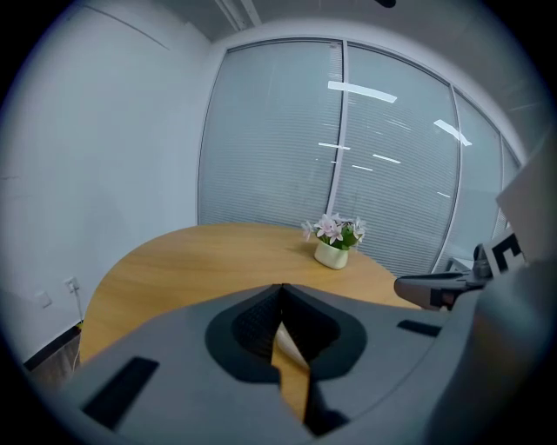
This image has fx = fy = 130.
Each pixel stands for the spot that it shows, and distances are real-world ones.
Query: distance the point at x=352, y=109 and the point at x=370, y=197
Result: Approx. 58.7 cm
Query: Camera-wise, the point at x=298, y=277 or the point at x=370, y=197, which is closer?
Result: The point at x=298, y=277
Query: The point at x=159, y=248 or the point at x=394, y=181: which one is farther away from the camera?
Result: The point at x=394, y=181
Query: Kindly provide the distance between the point at x=375, y=185 and the point at x=159, y=248.
Result: Approx. 113.9 cm
